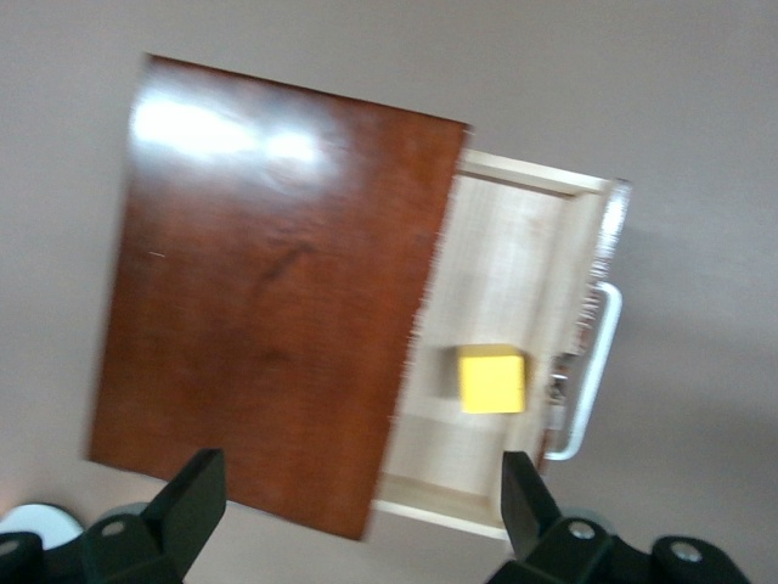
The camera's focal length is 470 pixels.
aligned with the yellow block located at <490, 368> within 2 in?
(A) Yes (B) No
(B)

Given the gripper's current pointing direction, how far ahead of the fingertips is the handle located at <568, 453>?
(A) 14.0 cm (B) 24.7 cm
(B)

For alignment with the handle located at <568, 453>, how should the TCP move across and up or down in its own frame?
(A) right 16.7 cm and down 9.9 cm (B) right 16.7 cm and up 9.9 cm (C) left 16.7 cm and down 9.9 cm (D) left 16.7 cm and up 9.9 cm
(A)

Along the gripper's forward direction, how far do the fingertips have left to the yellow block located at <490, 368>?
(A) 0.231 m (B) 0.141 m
(A)

